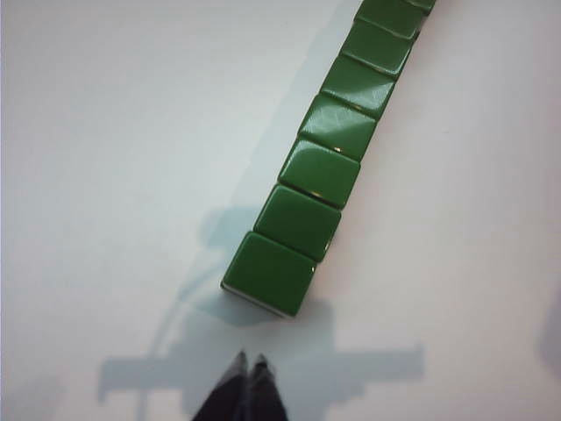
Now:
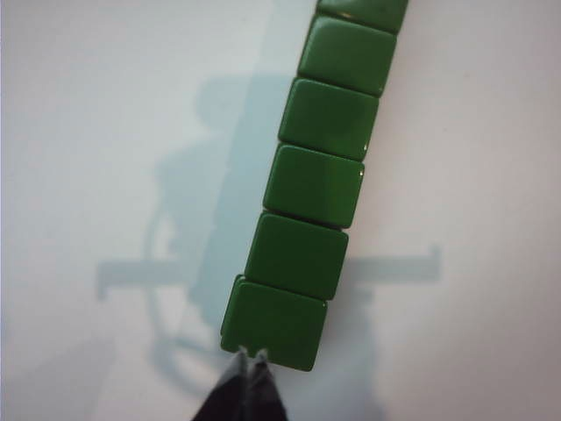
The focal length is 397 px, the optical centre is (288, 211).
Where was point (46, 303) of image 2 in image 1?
[72, 240]
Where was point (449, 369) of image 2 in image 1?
[412, 366]
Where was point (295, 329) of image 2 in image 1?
[287, 277]
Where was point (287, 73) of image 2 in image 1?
[308, 106]
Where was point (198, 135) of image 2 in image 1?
[231, 136]
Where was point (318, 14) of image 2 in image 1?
[341, 59]
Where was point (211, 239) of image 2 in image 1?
[224, 215]
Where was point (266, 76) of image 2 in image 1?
[292, 105]
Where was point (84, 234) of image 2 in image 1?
[120, 191]
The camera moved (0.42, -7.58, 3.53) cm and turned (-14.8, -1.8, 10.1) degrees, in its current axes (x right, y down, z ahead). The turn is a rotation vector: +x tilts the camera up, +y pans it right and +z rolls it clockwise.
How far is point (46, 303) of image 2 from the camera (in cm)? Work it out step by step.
In image 1: (72, 240)
Lens distortion: small
Without the rotation = (72, 240) rotated by (14.8, 1.8, -10.1) degrees = (87, 174)
Parallax in y = 174 - 303 = -129 px
Pixels from centre = 174 - 211 = -37 px
Depth = (focal length * move down - pixels from centre * move ahead) / parallax = (397 * (-7.58) - (-37) * 3.53) / (-129) = (-3009.26 - (-130.61)) / (-129) = -2878.65 / (-129) = 22.3 cm
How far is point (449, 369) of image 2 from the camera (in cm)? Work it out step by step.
In image 1: (412, 366)
Lens distortion: small
Without the rotation = (412, 366) rotated by (14.8, 1.8, -10.1) degrees = (434, 234)
Parallax in y = 234 - 369 = -135 px
Pixels from centre = 234 - 211 = 23 px
Depth = (focal length * move down - pixels from centre * move ahead) / parallax = (397 * (-7.58) - 23 * 3.53) / (-135) = (-3009.26 - 81.19) / (-135) = -3090.45 / (-135) = 22.9 cm
